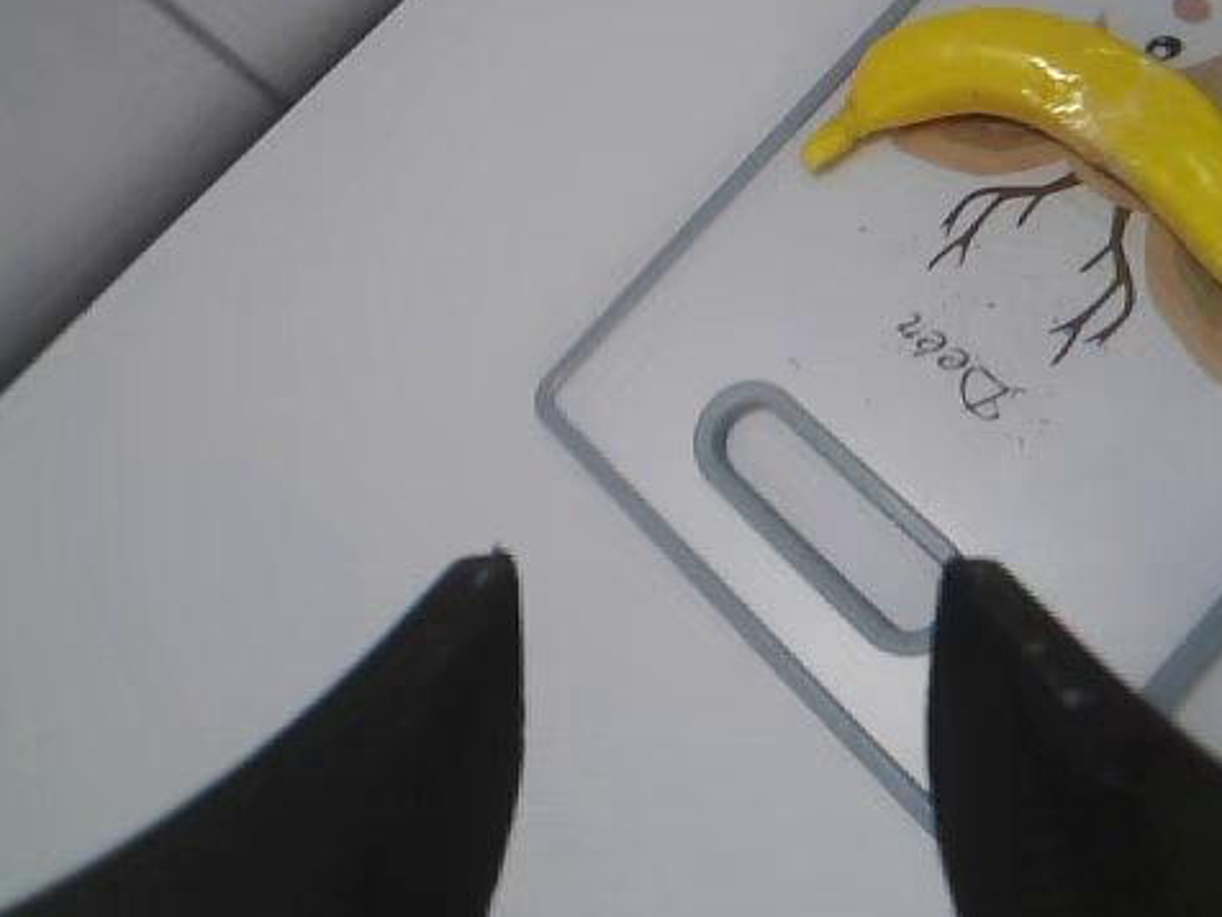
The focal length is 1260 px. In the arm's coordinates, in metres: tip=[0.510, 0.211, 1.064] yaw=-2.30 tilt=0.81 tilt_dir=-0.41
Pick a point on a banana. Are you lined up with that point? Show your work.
Banana: pixel (1061, 75)
Spot straight below the gripper: (1019, 800)
Offset right in the picture ~ 0.036 m
Offset up in the picture ~ 0.218 m
Picture right, in the arm's axes = (cos(yaw), sin(yaw)) = (cos(-2.30), sin(-2.30)) = (-0.666, -0.746)
Picture up, in the arm's axes = (-sin(yaw), cos(yaw)) = (0.746, -0.666)
Move = offset right * picture right + offset up * picture up = 0.036 * (-0.666, -0.746) + 0.218 * (0.746, -0.666) = (0.139, -0.172) m
New position = tip + move = (0.510, 0.211) + (0.139, -0.172) = (0.649, 0.039) m
Distance to move = sqrt(0.139**2 + (-0.172)**2) = 0.221 m
Lined up (within 0.02 m)? 0.221 >= 0.02, so no
